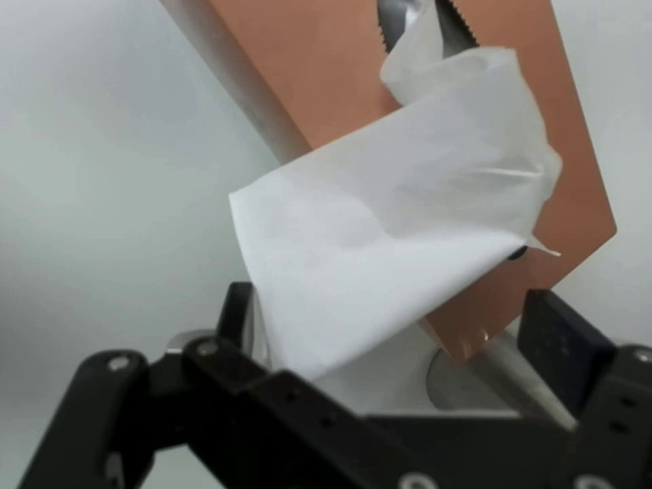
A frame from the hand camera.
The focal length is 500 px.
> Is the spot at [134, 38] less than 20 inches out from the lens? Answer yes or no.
Yes
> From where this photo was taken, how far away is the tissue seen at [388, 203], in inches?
Close to 5.7 inches.
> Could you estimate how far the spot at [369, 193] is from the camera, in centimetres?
The spot at [369, 193] sits about 14.4 centimetres away.
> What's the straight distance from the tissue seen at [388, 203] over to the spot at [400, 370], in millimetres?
~328 millimetres
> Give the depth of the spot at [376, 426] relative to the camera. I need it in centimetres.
9.0 centimetres, roughly.
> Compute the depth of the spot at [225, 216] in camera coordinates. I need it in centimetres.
About 31.9 centimetres from the camera.
